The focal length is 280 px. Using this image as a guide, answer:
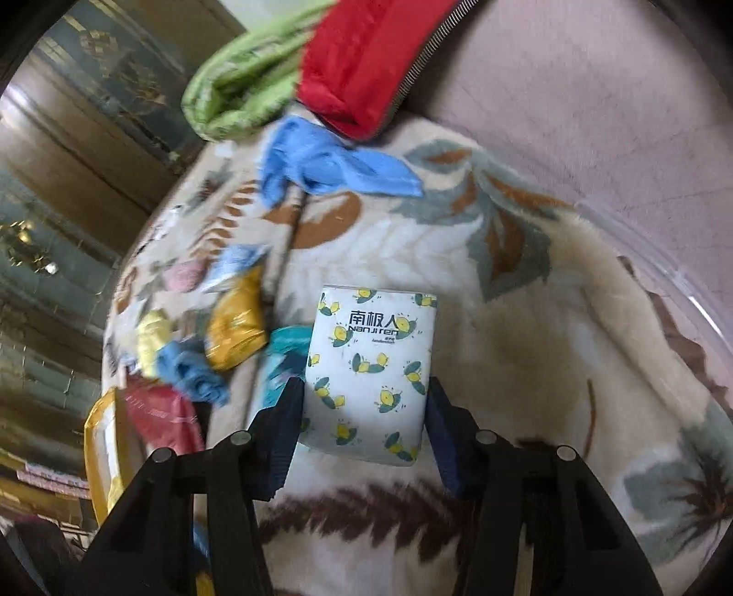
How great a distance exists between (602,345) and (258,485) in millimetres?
160

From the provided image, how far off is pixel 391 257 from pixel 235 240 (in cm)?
20.7

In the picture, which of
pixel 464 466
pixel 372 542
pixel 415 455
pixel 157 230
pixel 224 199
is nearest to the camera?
pixel 464 466

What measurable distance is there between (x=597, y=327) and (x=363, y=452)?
13.1cm

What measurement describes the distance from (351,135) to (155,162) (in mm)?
998

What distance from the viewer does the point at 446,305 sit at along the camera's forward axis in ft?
0.519

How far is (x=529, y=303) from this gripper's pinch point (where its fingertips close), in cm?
9.9

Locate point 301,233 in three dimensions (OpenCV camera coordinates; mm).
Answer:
(-56, -70, 247)

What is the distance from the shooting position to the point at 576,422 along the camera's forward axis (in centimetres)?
10.0

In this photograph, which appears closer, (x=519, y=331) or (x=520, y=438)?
(x=520, y=438)

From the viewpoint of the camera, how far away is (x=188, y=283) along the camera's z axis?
286 mm

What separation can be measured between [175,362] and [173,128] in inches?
41.97

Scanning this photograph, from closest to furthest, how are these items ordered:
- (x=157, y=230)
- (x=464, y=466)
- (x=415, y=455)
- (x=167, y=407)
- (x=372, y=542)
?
(x=464, y=466) → (x=415, y=455) → (x=372, y=542) → (x=167, y=407) → (x=157, y=230)

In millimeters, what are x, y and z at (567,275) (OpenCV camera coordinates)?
(112, -19, 125)

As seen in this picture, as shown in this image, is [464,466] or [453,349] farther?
[453,349]

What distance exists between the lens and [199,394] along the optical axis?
182 millimetres

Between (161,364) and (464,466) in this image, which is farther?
(161,364)

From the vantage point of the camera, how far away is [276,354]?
18.0 cm

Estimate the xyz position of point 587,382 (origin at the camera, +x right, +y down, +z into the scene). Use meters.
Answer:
(0.111, 0.036, 0.105)

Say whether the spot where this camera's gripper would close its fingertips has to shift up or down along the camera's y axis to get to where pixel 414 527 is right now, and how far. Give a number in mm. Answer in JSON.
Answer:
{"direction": "down", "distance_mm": 75}

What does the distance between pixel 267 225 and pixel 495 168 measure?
0.747 feet

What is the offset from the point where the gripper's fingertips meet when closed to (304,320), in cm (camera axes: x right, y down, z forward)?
(-4.4, -2.9, 7.3)

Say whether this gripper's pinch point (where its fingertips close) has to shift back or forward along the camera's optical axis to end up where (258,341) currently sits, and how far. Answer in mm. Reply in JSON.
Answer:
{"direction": "forward", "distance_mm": 60}

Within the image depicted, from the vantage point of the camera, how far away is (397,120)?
0.223 metres

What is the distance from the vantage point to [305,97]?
241mm

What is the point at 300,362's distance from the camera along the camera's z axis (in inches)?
6.54

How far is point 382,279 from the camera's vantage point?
7.34 inches
